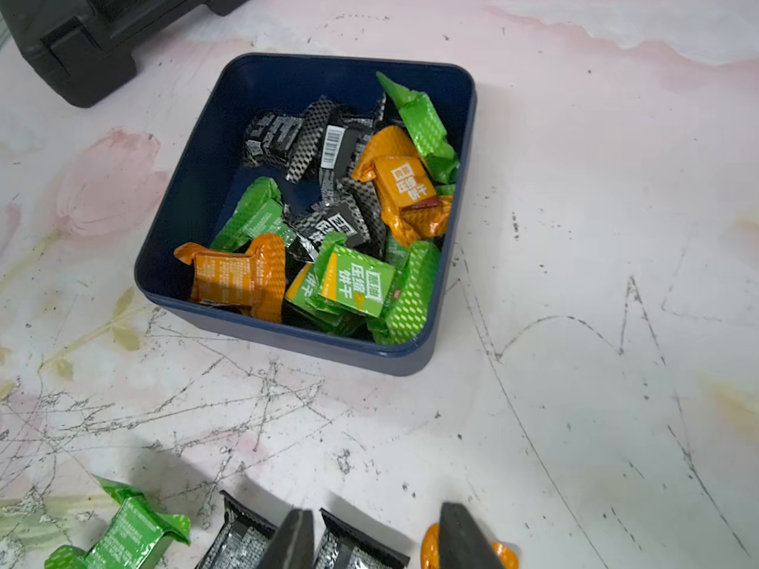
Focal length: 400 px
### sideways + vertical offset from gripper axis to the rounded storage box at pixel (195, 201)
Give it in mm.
127 mm to the left and 22 mm up

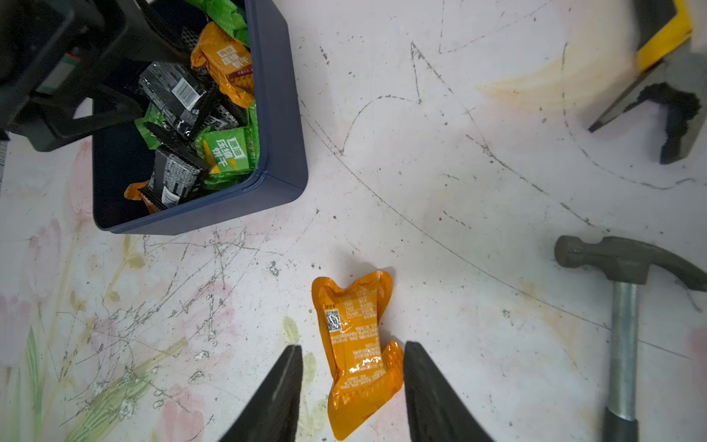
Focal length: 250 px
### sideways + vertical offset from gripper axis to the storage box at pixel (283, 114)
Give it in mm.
54 mm to the left and 68 mm up

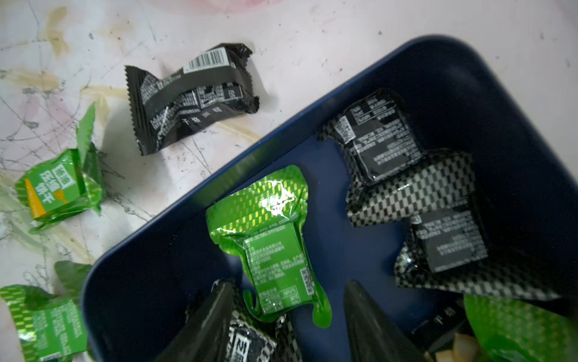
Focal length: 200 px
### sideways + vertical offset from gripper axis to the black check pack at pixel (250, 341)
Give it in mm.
20 mm to the left and 37 mm down

